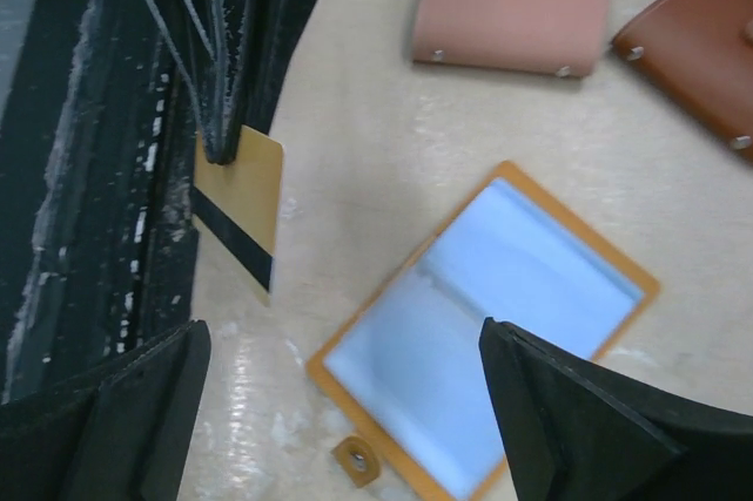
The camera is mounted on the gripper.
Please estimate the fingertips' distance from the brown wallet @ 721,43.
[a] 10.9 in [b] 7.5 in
a
